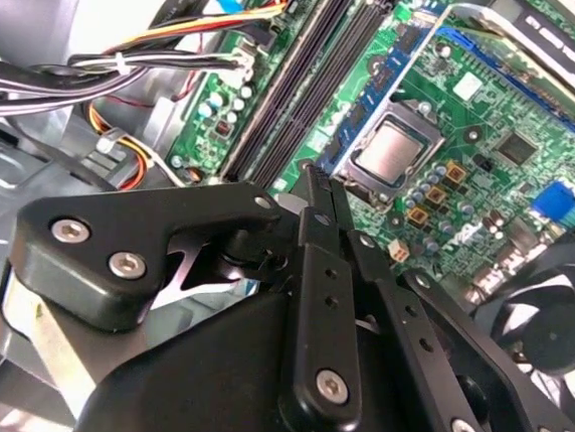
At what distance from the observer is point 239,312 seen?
0.081m

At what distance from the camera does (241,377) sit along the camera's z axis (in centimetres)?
6.7

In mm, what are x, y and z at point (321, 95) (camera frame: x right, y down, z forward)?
(20, -71, 235)

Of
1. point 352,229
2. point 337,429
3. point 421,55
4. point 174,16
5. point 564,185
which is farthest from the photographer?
point 564,185

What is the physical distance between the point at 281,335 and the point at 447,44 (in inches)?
7.97

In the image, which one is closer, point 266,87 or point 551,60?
point 551,60

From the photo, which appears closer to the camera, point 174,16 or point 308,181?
point 308,181

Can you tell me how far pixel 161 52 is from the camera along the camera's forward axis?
7.19 inches

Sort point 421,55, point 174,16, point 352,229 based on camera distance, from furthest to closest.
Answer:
point 421,55 → point 174,16 → point 352,229

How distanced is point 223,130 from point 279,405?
20.2 cm

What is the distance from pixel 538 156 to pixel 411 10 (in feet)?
0.407

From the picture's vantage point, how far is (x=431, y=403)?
7.1 centimetres

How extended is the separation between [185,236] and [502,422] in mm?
84

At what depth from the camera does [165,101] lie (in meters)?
0.250

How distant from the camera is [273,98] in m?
0.235

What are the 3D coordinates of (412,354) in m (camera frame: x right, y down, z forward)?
(0.026, 0.029, 0.081)

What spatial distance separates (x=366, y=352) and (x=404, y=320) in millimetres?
12

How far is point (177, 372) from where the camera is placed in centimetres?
6.2

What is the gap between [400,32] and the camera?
0.716ft

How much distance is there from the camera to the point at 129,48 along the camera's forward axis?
7.19 inches

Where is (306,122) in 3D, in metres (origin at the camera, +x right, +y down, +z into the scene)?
(0.011, -0.056, 0.241)

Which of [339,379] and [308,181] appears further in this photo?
[308,181]
